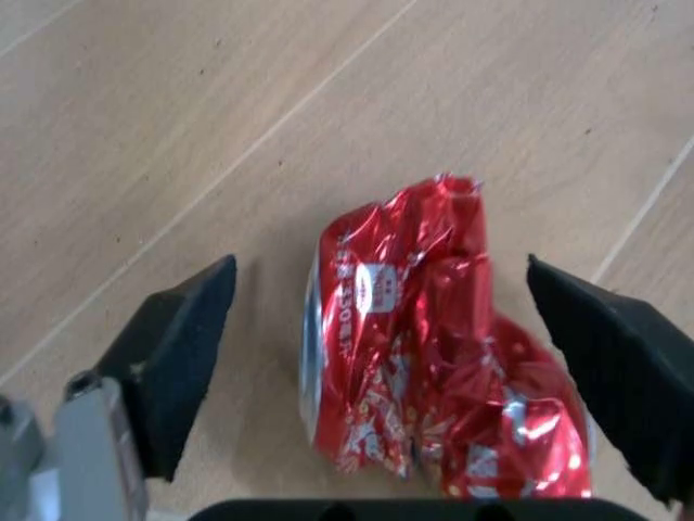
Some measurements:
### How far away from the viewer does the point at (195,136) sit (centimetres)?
18

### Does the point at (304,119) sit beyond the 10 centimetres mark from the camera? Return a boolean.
true

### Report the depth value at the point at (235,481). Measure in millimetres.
137

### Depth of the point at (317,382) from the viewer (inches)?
5

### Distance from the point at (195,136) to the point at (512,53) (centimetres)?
17

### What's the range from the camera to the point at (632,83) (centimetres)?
18

